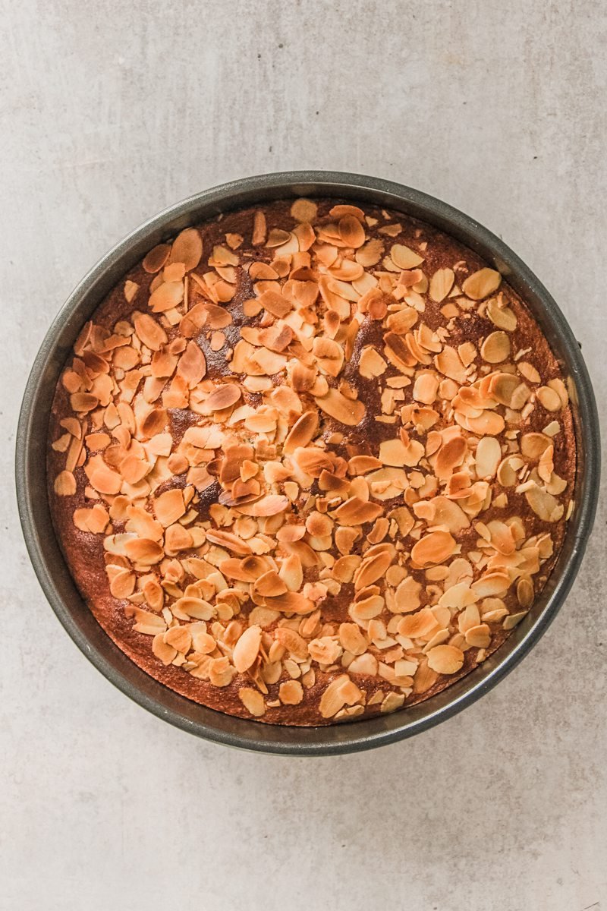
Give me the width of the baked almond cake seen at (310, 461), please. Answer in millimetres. I'd estimate 223 mm.
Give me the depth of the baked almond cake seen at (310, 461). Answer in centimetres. It's roughly 50.3 cm from the lens.
